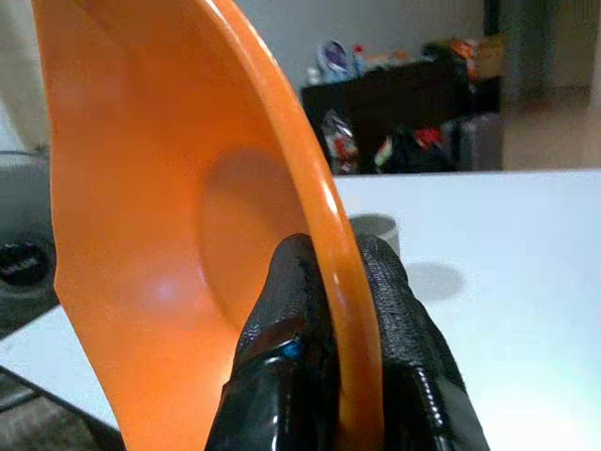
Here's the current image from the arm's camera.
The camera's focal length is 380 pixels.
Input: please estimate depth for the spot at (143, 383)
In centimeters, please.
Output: 17.5 cm.
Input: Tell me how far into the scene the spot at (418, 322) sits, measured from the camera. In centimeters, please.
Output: 6.3 cm.
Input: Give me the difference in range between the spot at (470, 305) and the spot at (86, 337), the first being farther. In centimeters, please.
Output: 22.2 cm.
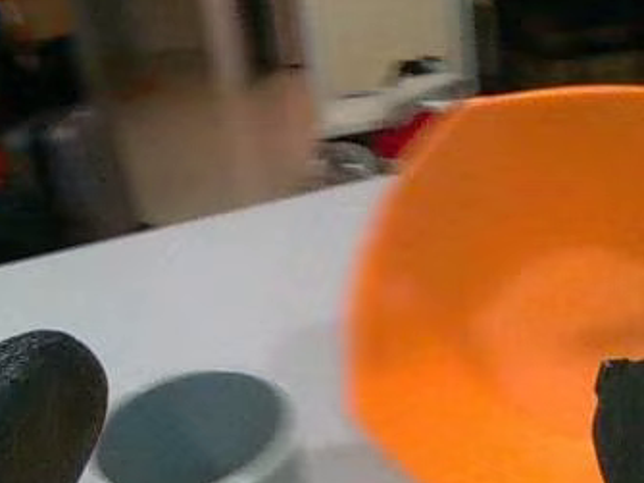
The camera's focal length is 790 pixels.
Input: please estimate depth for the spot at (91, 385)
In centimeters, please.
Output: 9.3 cm.
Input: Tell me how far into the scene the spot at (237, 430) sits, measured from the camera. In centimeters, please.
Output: 31.8 cm.
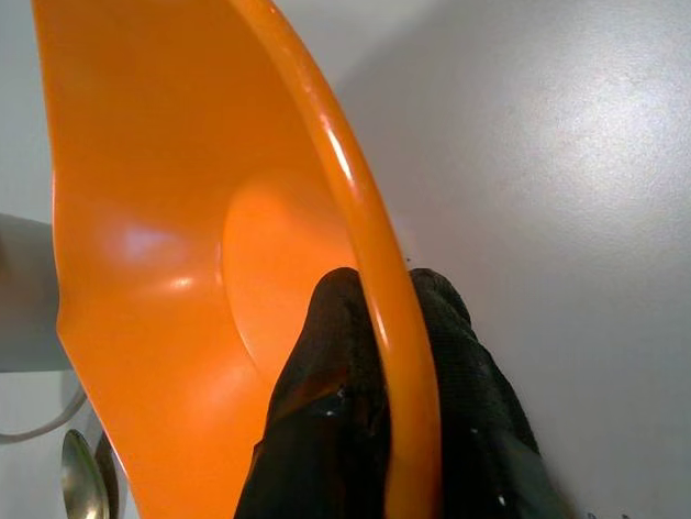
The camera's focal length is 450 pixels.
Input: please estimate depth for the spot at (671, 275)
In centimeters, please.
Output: 9.0 cm.
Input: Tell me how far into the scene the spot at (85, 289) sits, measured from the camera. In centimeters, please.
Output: 18.5 cm.
